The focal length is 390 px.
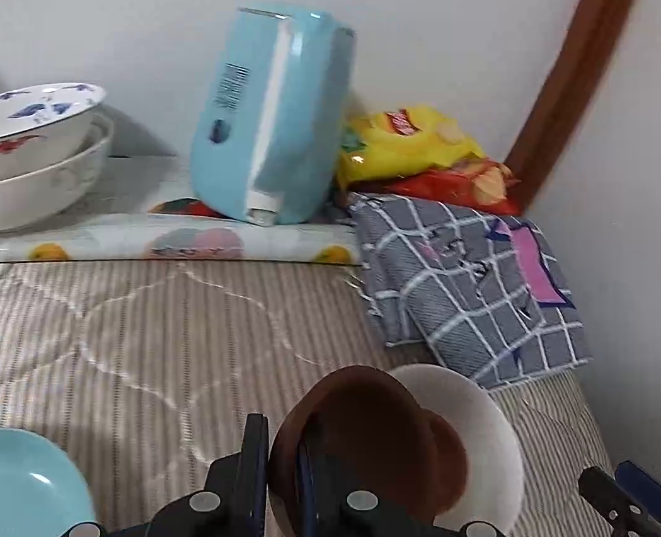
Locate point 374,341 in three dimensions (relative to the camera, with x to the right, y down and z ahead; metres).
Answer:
(0.037, 0.059, 0.313)

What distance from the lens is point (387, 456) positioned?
0.407ft

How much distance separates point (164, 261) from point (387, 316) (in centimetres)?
19.0

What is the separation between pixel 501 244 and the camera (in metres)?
0.373

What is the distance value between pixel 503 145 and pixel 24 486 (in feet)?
2.347

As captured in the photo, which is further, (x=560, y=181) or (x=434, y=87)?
(x=560, y=181)

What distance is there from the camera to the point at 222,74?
0.971 feet

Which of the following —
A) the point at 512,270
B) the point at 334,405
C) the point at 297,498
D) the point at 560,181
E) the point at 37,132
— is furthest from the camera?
the point at 560,181

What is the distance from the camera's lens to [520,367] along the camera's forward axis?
0.345 m

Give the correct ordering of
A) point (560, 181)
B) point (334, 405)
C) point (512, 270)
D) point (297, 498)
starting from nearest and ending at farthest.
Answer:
point (297, 498), point (334, 405), point (512, 270), point (560, 181)

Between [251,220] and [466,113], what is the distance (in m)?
0.384

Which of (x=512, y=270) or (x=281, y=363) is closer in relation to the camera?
(x=281, y=363)

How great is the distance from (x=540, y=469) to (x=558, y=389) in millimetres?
112

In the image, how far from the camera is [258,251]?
1.051ft

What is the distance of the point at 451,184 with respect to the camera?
0.414 meters

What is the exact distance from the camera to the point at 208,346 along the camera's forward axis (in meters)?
0.259

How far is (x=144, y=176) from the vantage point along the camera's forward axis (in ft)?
1.253

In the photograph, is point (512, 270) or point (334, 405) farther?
point (512, 270)

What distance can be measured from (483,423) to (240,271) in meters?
0.224

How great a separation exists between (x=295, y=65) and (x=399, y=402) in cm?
21.8

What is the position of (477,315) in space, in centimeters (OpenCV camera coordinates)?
(12.7, 3.7, 31.5)

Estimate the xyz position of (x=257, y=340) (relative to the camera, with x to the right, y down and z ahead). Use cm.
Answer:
(-5.3, 5.2, 27.7)

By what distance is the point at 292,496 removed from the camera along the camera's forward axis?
0.090 metres
